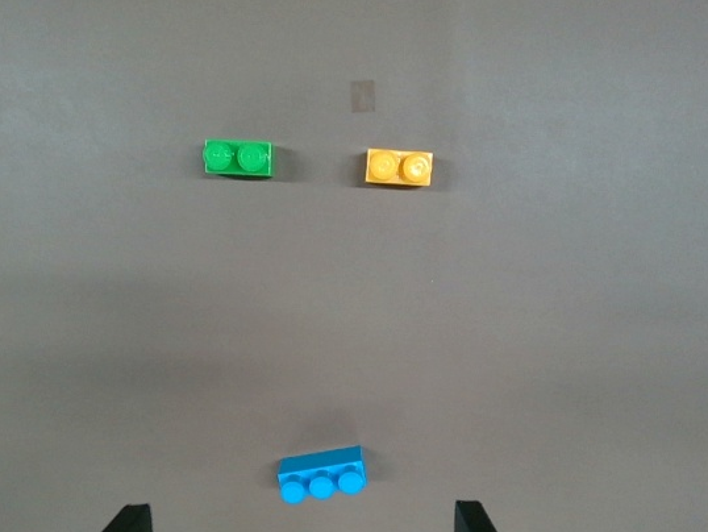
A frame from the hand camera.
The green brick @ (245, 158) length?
6.4 centimetres
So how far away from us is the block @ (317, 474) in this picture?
55.7 centimetres
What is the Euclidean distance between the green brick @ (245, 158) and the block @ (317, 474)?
33.6 centimetres
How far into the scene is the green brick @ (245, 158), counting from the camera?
46.9 centimetres
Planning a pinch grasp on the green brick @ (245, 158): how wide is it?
3.1 centimetres
